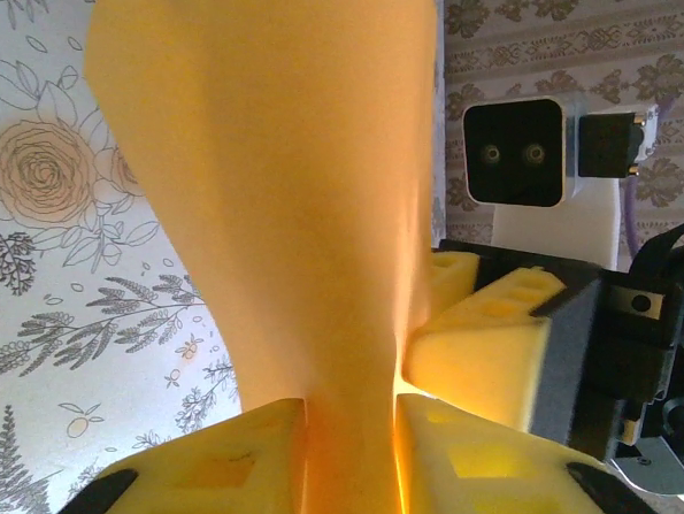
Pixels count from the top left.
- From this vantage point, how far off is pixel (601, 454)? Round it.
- 0.15 m
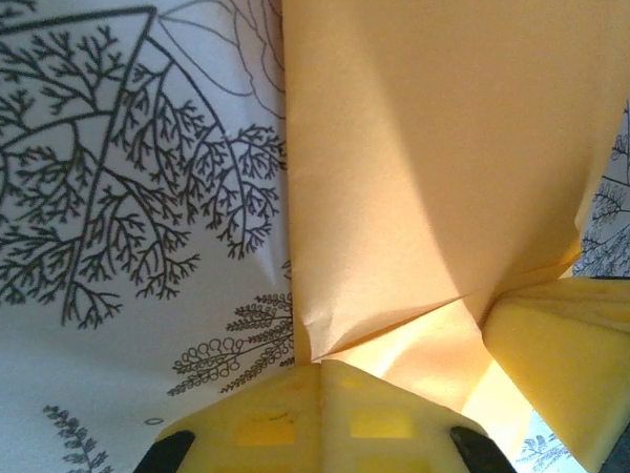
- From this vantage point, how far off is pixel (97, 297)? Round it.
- 0.06 m
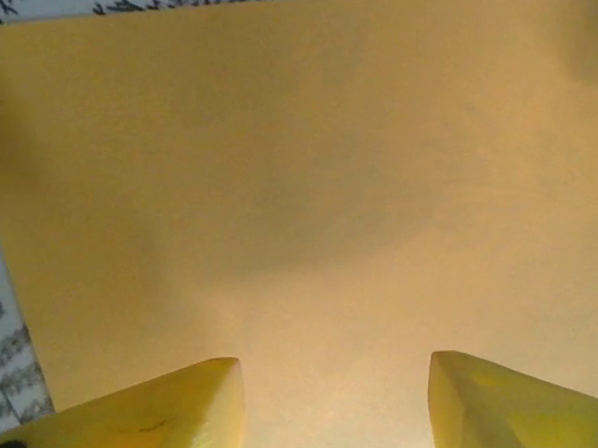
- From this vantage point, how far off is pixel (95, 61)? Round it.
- 0.07 m
